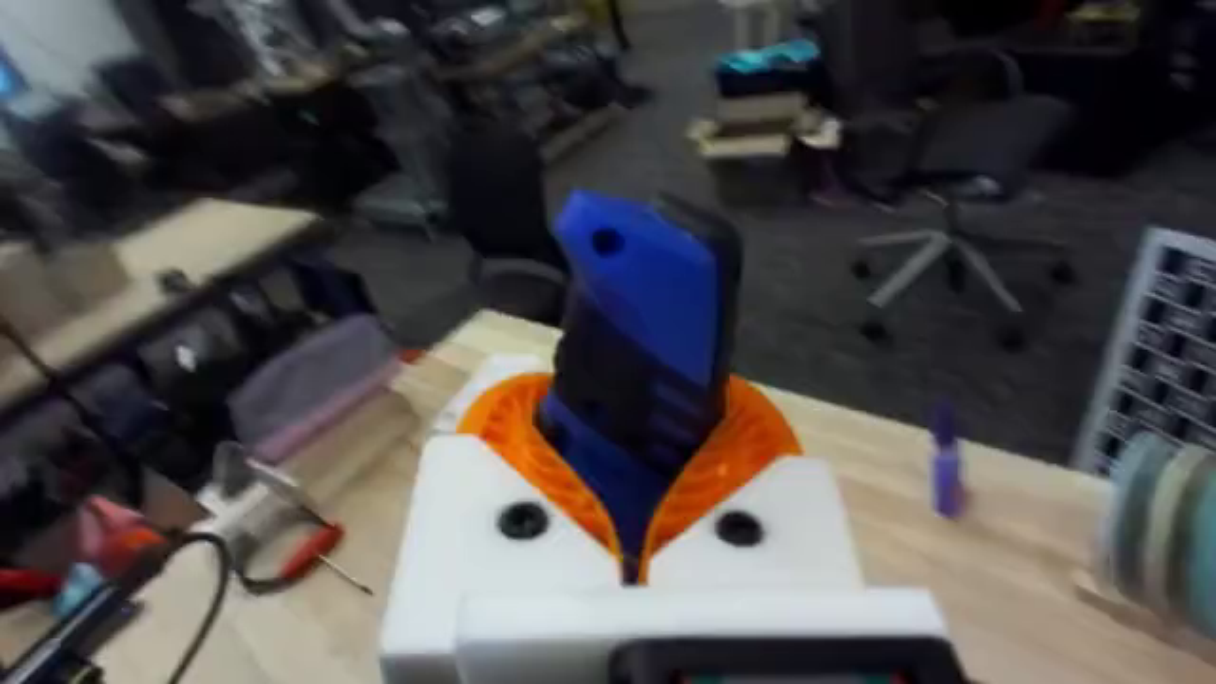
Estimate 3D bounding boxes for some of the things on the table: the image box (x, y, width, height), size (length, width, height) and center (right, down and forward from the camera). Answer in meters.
- tape roll: [1142, 445, 66, 169]; [0.085, 0.021, 0.114]; [0.381, 0.140, 0.474] m
- tape roll: [1112, 435, 62, 165]; [0.082, 0.024, 0.113]; [0.369, 0.137, 0.486] m
- tape roll: [1098, 431, 61, 150]; [0.085, 0.015, 0.110]; [0.367, 0.131, 0.497] m
- purple glue bottle: [931, 401, 34, 118]; [0.039, 0.023, 0.085]; [0.292, 0.106, 0.597] m

